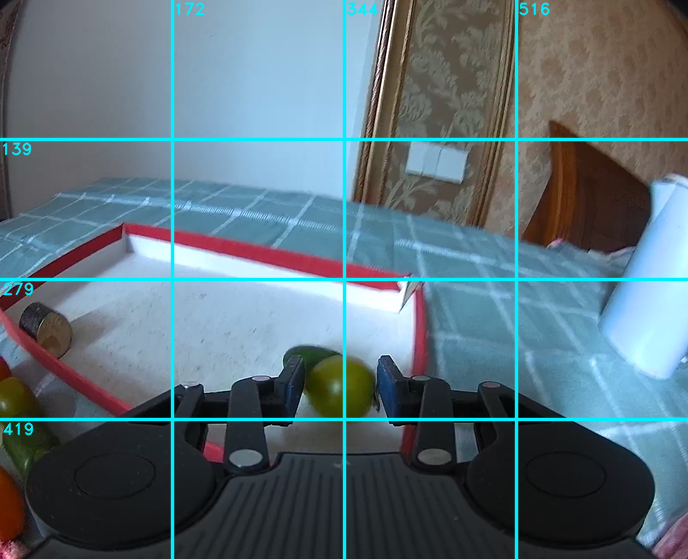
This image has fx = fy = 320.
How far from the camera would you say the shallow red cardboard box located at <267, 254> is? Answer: 28.7 cm
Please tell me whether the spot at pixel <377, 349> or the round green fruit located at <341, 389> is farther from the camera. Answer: The spot at pixel <377, 349>
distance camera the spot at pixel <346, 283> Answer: 28.3 cm
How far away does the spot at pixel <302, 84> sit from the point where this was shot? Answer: 73.2 cm
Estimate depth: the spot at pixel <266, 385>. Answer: 9.4 cm
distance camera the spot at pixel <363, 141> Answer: 74.2 cm
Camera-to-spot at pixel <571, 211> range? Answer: 84.7 cm
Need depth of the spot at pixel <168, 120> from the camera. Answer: 71.8 cm
